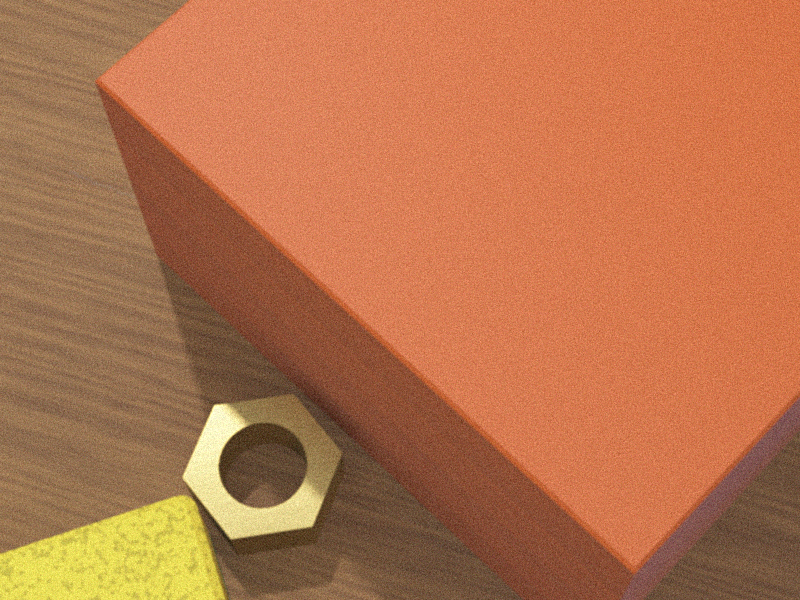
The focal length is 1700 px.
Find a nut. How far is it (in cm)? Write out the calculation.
Location: (249, 432)
Edges: (187, 486), (343, 462)
Size in the image = sqrt((343 - 187)^2 + (486 - 462)^2) = 158 px
True size ≈ 3.6 cm
Depth = focal length * true size / size in the image = 1700 * 3.6 / 158 = 38.7 cm
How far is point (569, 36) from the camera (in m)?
0.347
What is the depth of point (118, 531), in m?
0.368
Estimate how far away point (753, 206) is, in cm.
33.2
